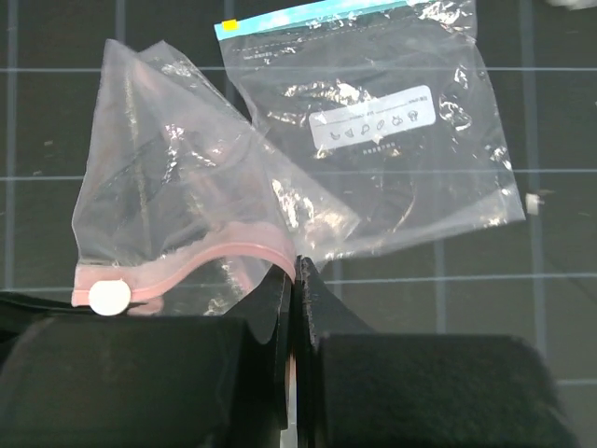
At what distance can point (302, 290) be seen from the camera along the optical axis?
11.0 cm

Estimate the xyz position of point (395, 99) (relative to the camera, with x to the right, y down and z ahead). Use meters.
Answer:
(0.096, -0.125, 0.366)

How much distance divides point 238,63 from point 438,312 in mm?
319

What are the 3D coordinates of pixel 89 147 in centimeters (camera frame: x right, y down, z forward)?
(-20.8, -7.5, 35.7)

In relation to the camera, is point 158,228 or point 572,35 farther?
point 572,35

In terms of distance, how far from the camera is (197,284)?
354 mm

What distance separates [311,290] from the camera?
10.3 centimetres

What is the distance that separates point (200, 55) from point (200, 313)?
0.26m

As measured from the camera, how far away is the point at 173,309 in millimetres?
354

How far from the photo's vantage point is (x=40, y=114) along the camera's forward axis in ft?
1.17

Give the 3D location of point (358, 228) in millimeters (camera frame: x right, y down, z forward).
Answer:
(58, 5, 359)

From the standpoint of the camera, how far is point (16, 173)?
1.155 ft

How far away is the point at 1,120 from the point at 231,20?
24.7 cm

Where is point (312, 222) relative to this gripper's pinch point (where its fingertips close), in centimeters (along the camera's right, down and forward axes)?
(1.5, -1.9, 20.4)

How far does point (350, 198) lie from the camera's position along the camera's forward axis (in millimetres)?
357

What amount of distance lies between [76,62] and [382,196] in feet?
1.09

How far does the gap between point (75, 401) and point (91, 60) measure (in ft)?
1.38

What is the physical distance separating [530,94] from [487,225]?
0.478ft

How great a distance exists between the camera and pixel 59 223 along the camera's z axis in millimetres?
352

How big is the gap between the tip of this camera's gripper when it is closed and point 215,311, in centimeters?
22.4

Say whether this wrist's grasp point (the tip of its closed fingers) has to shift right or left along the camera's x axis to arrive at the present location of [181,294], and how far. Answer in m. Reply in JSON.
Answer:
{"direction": "left", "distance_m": 0.112}

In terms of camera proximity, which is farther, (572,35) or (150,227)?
(572,35)

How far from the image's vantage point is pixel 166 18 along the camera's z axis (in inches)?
14.40

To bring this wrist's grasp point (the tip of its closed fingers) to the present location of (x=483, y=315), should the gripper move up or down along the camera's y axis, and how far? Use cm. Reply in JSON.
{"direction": "down", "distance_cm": 7.4}
